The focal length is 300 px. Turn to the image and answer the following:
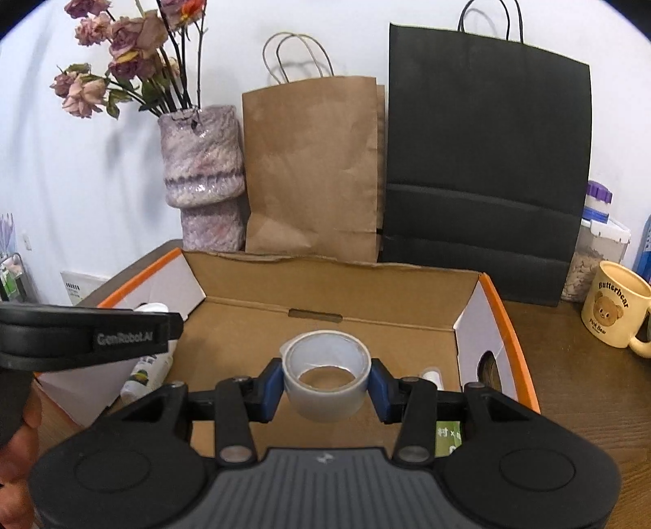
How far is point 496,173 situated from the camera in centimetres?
28.0

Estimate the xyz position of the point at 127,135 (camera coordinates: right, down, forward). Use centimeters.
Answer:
(-44.5, -35.2, 49.5)

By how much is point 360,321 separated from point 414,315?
0.056 metres

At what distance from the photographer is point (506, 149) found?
0.862 ft

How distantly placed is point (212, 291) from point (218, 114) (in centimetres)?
24.7

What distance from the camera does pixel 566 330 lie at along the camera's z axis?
10.98 inches

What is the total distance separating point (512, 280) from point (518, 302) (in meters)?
0.033

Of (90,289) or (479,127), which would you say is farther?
(90,289)

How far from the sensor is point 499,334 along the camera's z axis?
19.1 centimetres

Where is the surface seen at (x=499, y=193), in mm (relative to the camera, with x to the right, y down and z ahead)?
(194, -113, 289)

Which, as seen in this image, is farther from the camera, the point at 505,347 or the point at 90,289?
the point at 90,289

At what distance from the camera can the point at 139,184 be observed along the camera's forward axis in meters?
0.551

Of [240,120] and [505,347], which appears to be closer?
[505,347]

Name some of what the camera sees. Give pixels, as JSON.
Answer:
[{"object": "bear mug", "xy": [617, 309]}, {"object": "grey tape roll", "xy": [328, 374]}]

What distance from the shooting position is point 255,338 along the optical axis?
0.293 meters

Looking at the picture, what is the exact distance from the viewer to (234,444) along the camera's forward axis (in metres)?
0.060

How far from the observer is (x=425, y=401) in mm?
81

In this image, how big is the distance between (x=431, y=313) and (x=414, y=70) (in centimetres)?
26.3
